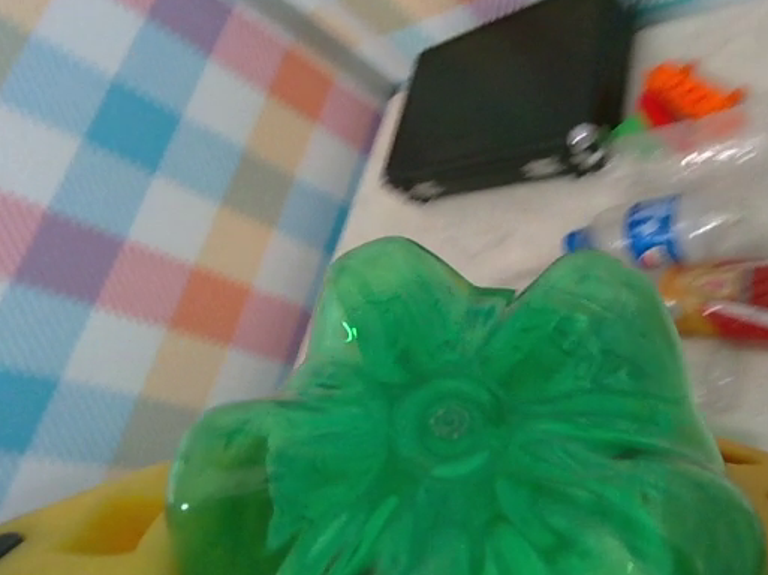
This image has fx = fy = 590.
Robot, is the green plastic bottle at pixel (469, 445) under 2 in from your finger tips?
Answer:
Yes.
